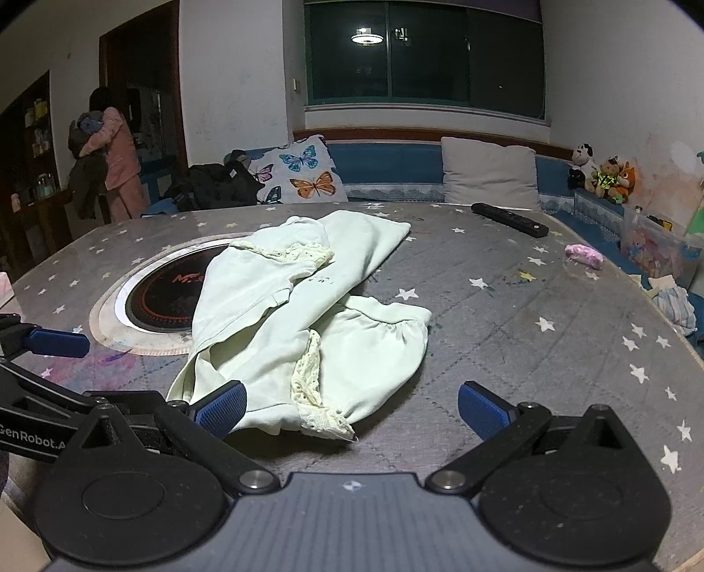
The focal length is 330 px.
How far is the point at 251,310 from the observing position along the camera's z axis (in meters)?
0.270

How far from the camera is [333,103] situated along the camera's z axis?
232.3 cm

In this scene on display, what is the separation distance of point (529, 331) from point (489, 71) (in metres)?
2.852

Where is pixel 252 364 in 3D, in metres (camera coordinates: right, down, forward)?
(-0.063, 0.038, 0.199)

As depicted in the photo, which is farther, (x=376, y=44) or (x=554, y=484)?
(x=376, y=44)

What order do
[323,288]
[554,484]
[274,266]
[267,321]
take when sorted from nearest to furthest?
[554,484] < [267,321] < [323,288] < [274,266]

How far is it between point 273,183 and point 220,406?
1.694 m

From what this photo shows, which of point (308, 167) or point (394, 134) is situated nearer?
point (308, 167)

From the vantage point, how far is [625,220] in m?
1.109

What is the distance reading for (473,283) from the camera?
0.346 meters

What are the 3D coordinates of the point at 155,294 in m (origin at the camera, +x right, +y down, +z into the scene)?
(-0.249, -0.014, 0.360)

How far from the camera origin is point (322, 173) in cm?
165.7

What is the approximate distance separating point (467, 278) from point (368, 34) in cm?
275.6

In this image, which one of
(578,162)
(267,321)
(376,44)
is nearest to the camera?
(267,321)

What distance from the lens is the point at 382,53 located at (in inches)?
82.42

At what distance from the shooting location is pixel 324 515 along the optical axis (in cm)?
4.7

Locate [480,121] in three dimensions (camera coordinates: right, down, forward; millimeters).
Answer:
(1011, -1448, 2149)

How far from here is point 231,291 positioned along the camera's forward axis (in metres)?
0.320

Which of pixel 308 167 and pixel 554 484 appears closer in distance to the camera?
pixel 554 484

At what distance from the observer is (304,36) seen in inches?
78.75

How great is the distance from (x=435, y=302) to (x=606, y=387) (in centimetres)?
18.2

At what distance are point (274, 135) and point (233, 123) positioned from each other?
31.3 centimetres

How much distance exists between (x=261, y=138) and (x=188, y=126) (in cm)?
58.5
